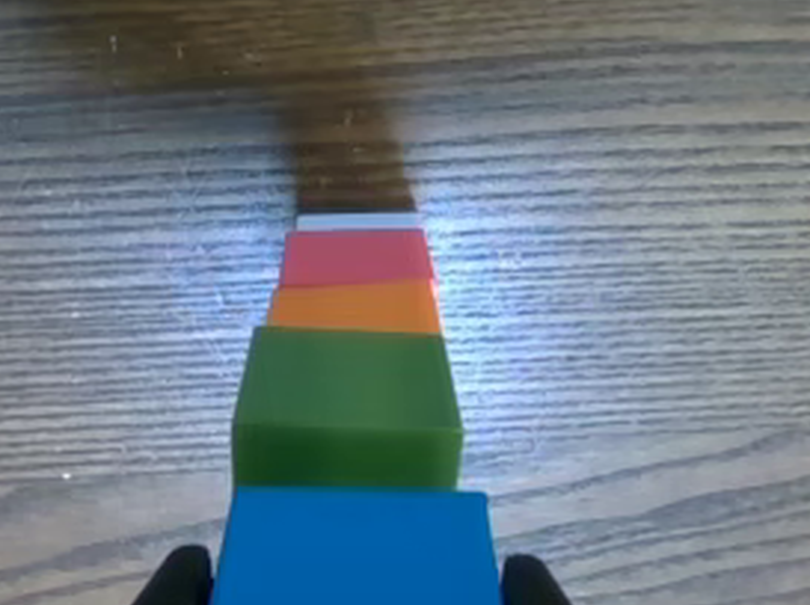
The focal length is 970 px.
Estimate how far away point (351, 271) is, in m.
0.160
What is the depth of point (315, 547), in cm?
8.9
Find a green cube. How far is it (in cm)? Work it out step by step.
Pixel: (345, 419)
Endpoints: (239, 405), (458, 410)
Size in the image = √((458 − 239)² + (410 − 405)²) = 219 px
True size ≈ 2.6 cm
Distance = focal length × true size ÷ size in the image = 970 × 2.6 ÷ 219 = 11.5 cm
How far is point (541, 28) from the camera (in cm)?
19.3
